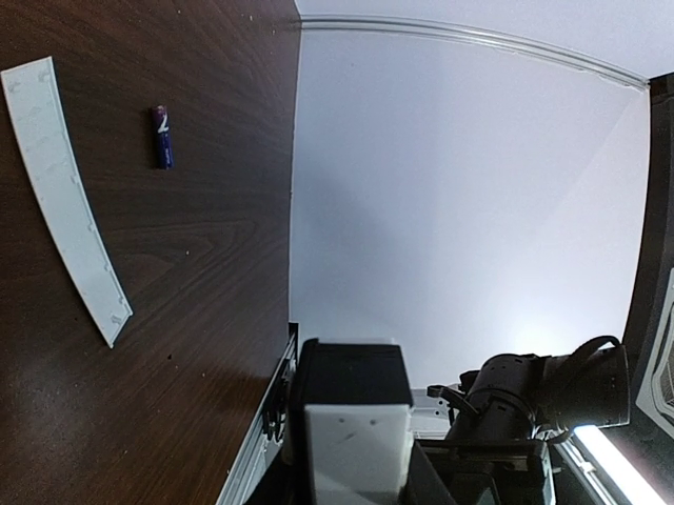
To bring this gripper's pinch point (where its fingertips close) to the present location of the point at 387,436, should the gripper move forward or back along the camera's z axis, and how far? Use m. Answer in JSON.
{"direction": "back", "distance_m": 0.034}

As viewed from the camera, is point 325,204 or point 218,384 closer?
point 218,384

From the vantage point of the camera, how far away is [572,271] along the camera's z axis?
2.589 feet

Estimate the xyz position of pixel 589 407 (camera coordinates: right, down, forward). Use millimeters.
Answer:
(162, 97, 185)

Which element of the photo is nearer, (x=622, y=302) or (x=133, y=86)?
(x=133, y=86)

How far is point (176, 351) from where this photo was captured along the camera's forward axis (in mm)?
254

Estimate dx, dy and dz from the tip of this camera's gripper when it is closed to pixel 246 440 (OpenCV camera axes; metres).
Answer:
(-0.142, 0.198, 0.352)

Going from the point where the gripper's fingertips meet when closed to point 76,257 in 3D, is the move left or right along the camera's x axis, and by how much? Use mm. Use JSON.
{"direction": "left", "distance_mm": 134}

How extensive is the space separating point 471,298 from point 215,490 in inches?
26.78

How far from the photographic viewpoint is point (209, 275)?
319mm

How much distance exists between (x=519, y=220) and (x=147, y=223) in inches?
30.97

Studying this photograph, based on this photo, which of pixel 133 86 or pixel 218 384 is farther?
pixel 218 384

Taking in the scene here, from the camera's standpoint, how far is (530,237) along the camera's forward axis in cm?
77.8

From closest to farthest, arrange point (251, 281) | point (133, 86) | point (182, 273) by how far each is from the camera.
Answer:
point (133, 86), point (182, 273), point (251, 281)

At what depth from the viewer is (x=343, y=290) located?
807mm

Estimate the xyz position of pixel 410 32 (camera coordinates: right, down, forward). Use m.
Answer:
(0.145, -0.528, 0.683)

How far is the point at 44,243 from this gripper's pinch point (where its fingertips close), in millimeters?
151

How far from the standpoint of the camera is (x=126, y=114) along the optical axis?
16.8 centimetres

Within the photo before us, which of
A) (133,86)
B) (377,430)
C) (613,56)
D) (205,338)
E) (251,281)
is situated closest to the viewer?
(377,430)

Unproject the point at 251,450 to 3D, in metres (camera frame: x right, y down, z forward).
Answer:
(-0.143, 0.280, 0.466)

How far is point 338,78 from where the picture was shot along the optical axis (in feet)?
2.346

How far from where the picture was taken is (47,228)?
0.119 meters

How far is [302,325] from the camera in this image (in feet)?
2.717

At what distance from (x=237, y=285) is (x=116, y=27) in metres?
0.314

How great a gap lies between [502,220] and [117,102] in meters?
0.790

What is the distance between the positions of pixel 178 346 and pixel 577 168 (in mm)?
921

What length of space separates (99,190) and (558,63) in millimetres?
978
